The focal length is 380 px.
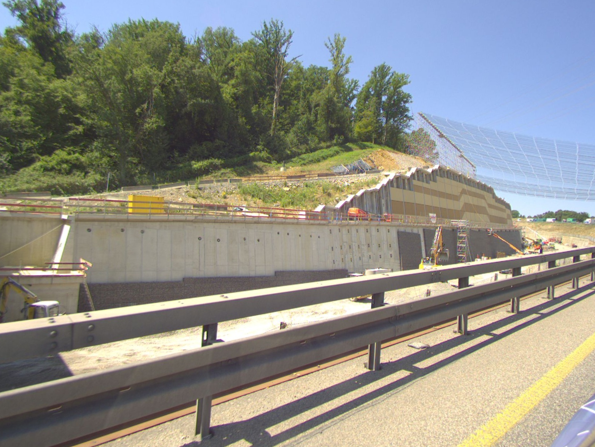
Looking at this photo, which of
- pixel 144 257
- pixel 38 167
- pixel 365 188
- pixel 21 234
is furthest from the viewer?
pixel 365 188

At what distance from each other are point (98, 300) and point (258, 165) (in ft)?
165

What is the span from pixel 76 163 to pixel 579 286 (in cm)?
6122

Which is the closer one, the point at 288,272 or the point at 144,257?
the point at 144,257

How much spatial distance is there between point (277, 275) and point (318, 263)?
280 inches

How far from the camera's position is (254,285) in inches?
1532

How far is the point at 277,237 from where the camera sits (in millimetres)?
42337

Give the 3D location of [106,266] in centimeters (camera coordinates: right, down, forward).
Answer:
(-1504, 327, 2953)

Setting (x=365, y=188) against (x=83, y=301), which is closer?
(x=83, y=301)

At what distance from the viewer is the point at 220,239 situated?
37.1m

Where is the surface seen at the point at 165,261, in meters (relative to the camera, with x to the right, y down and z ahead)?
(-11.58, 3.15, 32.87)

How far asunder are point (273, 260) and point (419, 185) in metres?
47.9

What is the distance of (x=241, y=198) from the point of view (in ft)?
179

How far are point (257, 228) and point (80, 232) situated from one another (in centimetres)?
1716

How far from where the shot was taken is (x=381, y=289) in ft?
140

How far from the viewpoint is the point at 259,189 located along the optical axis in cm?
5856

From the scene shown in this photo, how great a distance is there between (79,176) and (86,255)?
31.4 m

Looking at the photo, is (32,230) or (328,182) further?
(328,182)

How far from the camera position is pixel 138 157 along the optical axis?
65.6m

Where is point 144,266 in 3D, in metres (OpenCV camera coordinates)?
(-12.86, 3.48, 31.57)

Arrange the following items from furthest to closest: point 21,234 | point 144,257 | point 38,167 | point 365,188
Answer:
point 365,188
point 38,167
point 144,257
point 21,234

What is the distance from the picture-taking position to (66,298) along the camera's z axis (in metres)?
25.0

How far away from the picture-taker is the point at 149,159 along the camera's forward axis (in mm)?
63372
